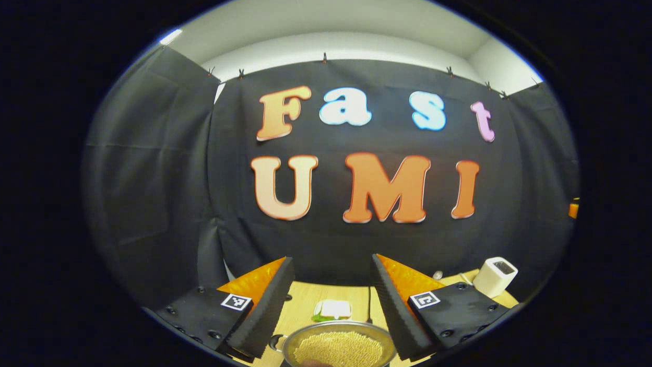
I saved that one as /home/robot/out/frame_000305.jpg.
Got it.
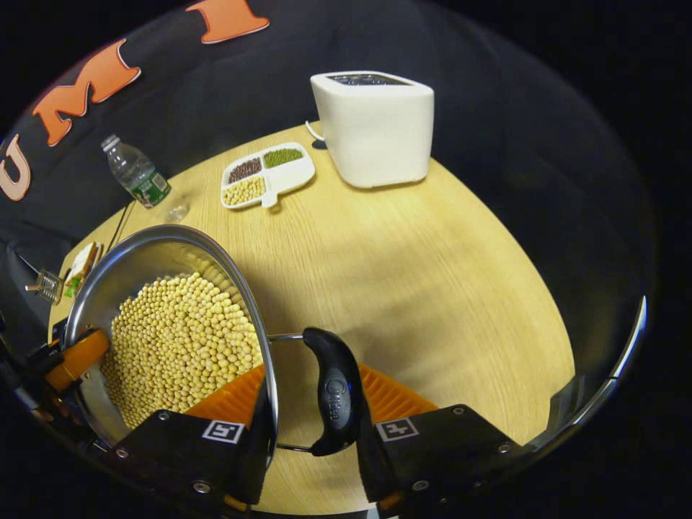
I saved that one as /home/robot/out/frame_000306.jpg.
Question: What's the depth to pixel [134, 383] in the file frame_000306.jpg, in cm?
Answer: Around 14 cm

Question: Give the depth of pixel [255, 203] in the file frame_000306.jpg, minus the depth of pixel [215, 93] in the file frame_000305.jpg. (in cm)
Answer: -44 cm

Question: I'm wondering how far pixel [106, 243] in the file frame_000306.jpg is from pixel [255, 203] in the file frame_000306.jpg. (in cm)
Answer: Around 44 cm

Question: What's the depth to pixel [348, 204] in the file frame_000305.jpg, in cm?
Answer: Around 63 cm

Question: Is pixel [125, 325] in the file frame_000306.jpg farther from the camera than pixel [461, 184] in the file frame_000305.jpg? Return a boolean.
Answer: False

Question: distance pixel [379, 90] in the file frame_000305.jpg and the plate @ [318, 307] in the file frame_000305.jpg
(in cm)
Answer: Around 108 cm

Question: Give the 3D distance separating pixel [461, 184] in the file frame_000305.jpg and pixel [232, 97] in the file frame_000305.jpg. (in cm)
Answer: Around 134 cm

